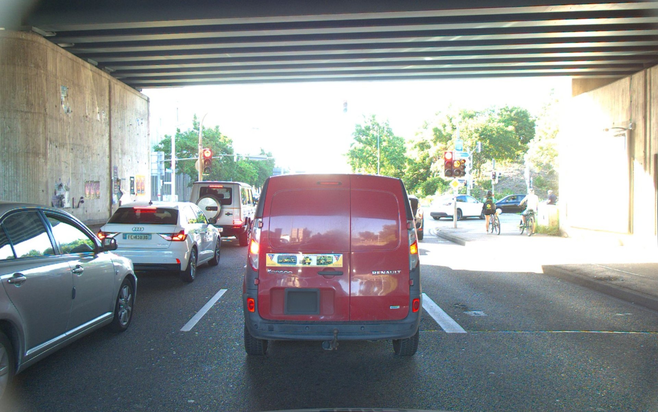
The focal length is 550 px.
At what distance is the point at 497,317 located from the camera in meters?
7.43

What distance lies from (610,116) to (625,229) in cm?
336

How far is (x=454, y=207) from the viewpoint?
1393 inches

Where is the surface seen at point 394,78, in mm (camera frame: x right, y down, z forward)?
(2041, -3996, 18735)

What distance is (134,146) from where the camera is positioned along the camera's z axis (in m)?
18.4

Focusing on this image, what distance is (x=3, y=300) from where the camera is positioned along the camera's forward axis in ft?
12.7

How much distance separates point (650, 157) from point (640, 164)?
435 millimetres

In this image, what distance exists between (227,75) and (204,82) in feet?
5.01

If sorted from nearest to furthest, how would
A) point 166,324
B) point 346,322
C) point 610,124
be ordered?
point 346,322, point 166,324, point 610,124

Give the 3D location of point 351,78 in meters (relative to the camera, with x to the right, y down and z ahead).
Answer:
(0.58, -4.02, 18.90)

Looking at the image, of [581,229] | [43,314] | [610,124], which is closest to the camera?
[43,314]

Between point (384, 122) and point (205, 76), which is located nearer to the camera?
point (205, 76)

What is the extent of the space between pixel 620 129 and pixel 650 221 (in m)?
2.79

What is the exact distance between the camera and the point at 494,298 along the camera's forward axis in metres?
8.85

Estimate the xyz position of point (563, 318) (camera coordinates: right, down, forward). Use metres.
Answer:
(3.04, 1.47, 7.34)

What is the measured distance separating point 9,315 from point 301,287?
7.51 feet

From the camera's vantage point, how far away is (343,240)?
5.06 meters

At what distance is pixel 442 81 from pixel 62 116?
11.7m

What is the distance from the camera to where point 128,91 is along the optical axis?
58.5 feet

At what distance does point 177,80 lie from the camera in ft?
61.0

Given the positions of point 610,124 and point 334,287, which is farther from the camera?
point 610,124

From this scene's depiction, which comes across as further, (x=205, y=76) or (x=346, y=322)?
(x=205, y=76)

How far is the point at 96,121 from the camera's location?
15.2 m
